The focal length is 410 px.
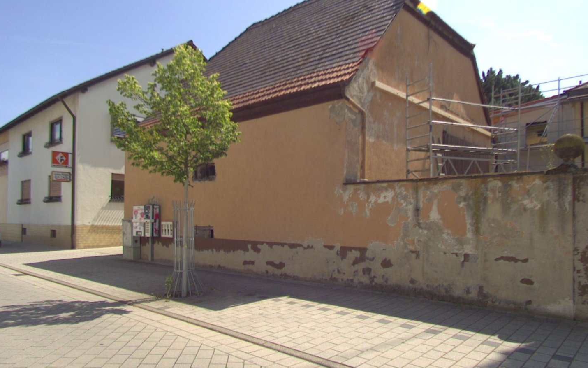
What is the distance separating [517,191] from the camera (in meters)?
6.55

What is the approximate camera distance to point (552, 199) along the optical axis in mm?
6257

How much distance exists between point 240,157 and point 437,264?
5.67 metres

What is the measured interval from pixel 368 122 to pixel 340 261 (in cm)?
311

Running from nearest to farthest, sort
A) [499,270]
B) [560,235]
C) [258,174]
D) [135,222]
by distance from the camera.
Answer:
[560,235] < [499,270] < [258,174] < [135,222]

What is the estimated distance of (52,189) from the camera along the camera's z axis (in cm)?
2040

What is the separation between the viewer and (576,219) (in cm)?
609

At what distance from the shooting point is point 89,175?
18.5 m

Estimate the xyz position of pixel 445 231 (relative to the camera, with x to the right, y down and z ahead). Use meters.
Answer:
(2.63, 0.80, 7.22)

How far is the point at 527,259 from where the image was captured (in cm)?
639

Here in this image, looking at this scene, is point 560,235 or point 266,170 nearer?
point 560,235

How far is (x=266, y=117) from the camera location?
33.8 feet

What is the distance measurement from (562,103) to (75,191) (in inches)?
932

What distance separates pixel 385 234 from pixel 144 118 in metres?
16.3

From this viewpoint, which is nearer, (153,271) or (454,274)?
(454,274)

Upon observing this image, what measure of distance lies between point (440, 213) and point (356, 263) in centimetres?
197

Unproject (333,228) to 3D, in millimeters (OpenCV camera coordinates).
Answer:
(846, 924, 8782)

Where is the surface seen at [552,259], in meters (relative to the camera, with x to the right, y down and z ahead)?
(3.80, 1.09, 6.18)

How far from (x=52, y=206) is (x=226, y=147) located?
16226 mm

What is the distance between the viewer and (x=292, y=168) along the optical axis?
9.65 m

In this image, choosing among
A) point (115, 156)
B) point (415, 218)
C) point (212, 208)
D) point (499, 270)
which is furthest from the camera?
point (115, 156)

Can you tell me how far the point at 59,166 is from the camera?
18057mm

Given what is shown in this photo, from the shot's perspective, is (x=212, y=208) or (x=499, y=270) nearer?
(x=499, y=270)
